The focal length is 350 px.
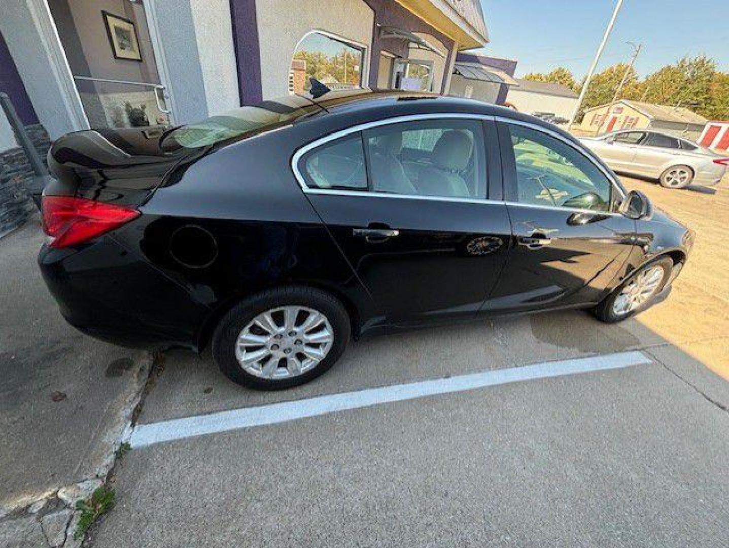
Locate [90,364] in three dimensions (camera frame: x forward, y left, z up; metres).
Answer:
(2.09, 1.65, -0.54)

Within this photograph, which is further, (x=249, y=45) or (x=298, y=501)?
(x=249, y=45)

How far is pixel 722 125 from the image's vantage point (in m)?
26.6

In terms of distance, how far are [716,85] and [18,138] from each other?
6933 centimetres

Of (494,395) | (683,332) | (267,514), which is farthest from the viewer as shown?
(683,332)

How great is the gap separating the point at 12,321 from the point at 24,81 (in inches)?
118

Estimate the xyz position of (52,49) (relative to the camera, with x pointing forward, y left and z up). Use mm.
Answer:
(3539, 3171, 2276)

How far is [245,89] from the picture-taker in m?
4.39

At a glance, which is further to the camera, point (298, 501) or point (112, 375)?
point (112, 375)

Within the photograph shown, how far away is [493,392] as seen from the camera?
2.26 meters

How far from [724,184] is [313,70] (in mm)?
15126

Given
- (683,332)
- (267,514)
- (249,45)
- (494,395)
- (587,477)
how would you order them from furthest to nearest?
1. (249,45)
2. (683,332)
3. (494,395)
4. (587,477)
5. (267,514)

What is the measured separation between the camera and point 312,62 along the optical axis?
6.23 metres

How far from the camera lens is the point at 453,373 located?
2.38 m

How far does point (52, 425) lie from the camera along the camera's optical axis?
5.68 feet

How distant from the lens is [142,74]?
4.41m

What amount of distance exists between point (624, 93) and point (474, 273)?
80.4 m

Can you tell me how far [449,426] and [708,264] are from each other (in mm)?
5115

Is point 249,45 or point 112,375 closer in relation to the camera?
point 112,375

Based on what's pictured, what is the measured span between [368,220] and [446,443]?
50.2 inches

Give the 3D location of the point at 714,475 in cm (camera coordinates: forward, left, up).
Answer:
(191, -192, -111)

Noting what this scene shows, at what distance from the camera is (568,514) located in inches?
64.8

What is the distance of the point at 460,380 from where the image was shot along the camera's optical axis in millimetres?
2334
